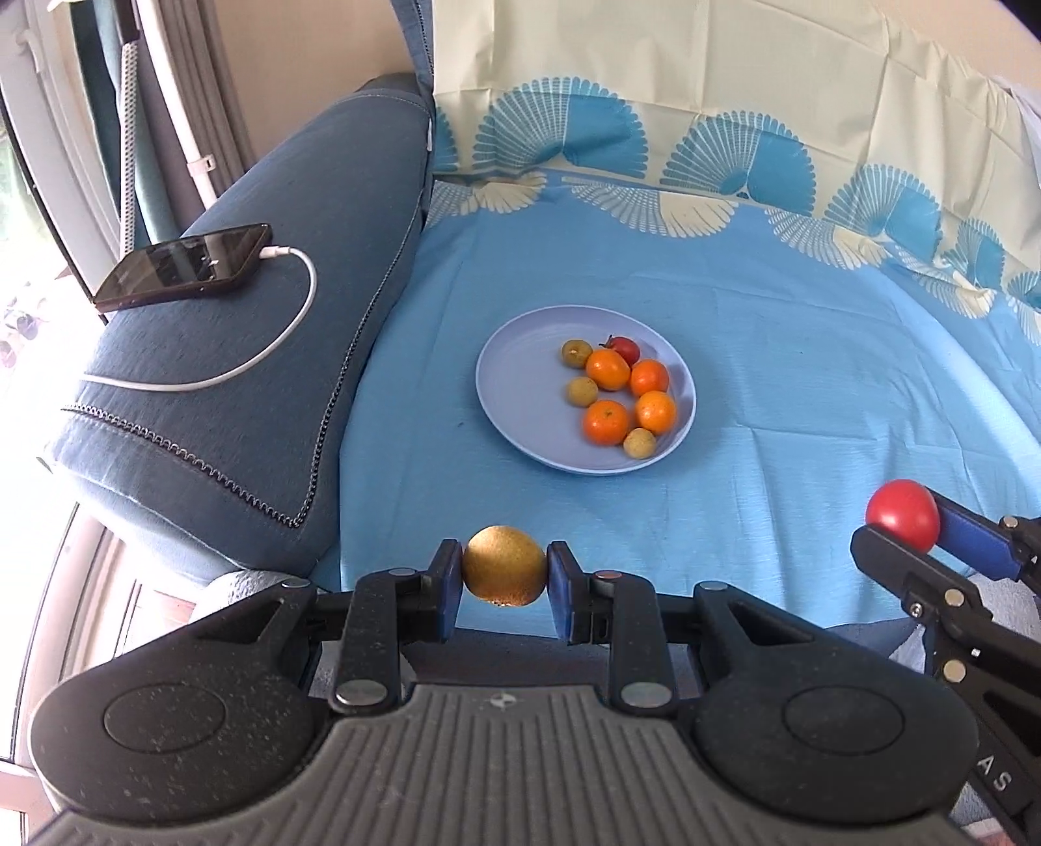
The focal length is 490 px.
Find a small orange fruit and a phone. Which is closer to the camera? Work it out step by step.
Small orange fruit: pixel (656, 409), depth ≈ 39.2 cm
Phone: pixel (196, 265), depth ≈ 29.4 cm
Depths: 29.4 < 39.2
Closer to the camera: phone
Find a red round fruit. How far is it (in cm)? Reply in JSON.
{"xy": [902, 506], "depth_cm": 12.3}
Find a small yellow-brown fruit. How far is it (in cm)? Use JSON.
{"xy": [504, 565], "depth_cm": 13.2}
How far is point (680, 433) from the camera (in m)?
0.390
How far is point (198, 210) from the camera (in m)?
0.675
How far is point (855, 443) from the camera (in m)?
0.404
